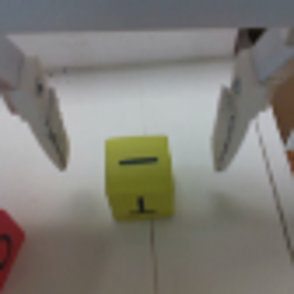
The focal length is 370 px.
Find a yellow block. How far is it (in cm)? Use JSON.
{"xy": [138, 183], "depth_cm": 18.5}
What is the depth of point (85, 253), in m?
0.204
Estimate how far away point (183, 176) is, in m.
0.227
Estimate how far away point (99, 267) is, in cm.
20.0
